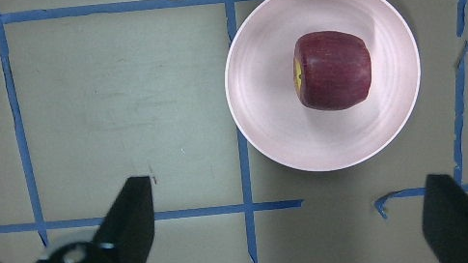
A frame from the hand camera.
**Question:** In a 180-degree rotated copy of this photo, is the gripper to the right of the apple?
**Answer:** Yes.

**Question:** With columns numbered from the left edge, is the column shift that would bring the apple to the centre negative or positive?
**Answer:** Negative.

